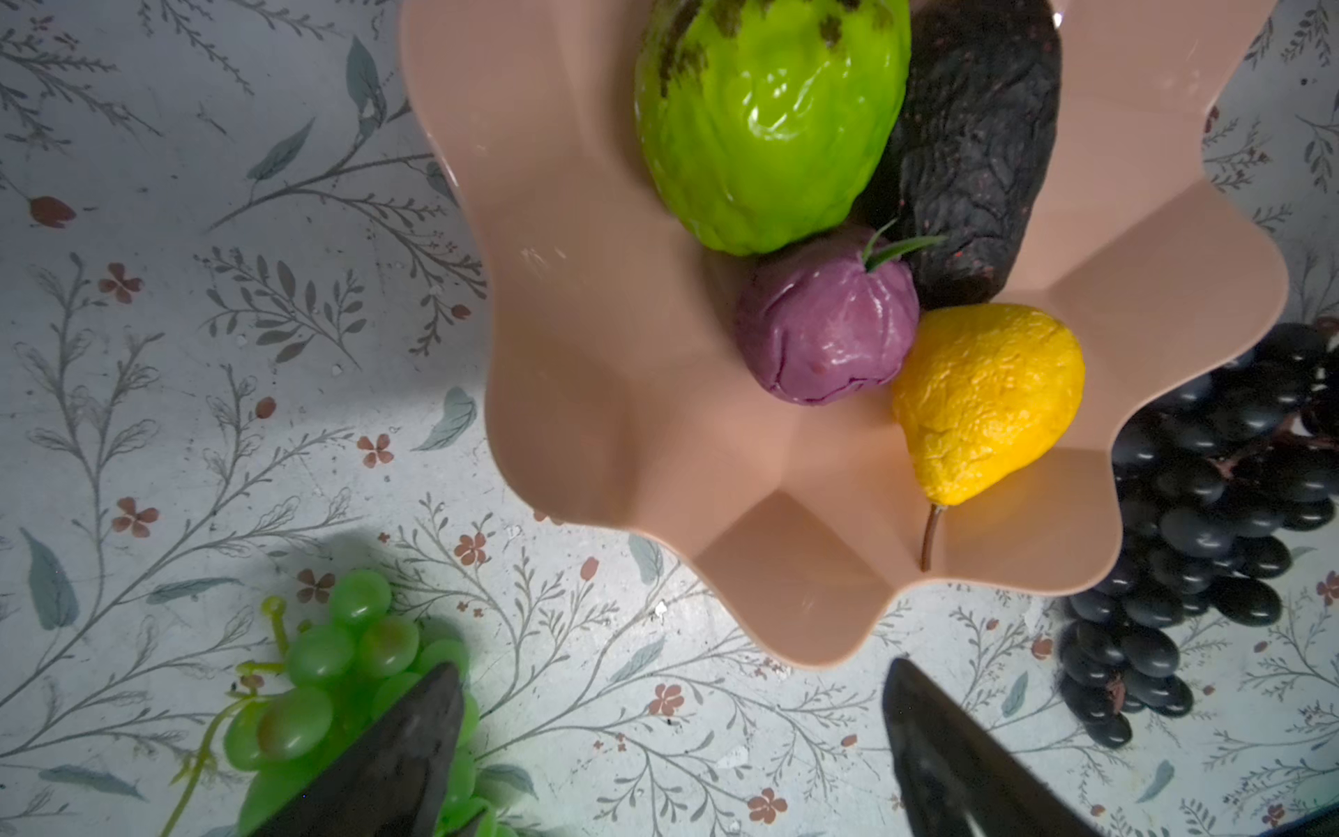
- Edge to edge, how wide is the small purple fruit at (830, 309)? Report lengths in cm. Digits only.
= 5
- how far is it the dark avocado at (959, 176) to the small purple fruit at (830, 309)
Report lengths in cm. Digits only.
= 5
- Let me know the depth of the salmon-pink fruit bowl. Report lengths in cm. Digits only.
= 15
- Identify whichever of the dark avocado and the bumpy lime-green fruit at (769, 82) lies farther from the camera.
= dark avocado
